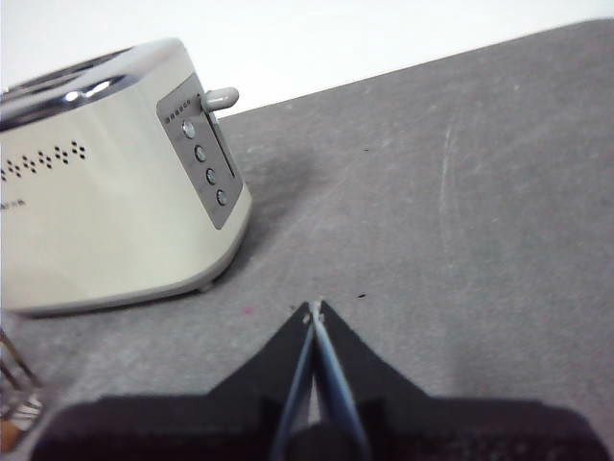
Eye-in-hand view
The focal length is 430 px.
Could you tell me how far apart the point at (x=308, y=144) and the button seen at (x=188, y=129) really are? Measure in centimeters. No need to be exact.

The 3D distance between the point at (x=308, y=144) and the button seen at (x=188, y=129) comes to 26 centimetres.

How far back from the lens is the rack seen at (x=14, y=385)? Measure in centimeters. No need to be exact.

The rack seen at (x=14, y=385) has a depth from the camera of 34 centimetres.

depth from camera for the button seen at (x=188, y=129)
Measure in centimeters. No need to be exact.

The button seen at (x=188, y=129) sits 34 centimetres from the camera.

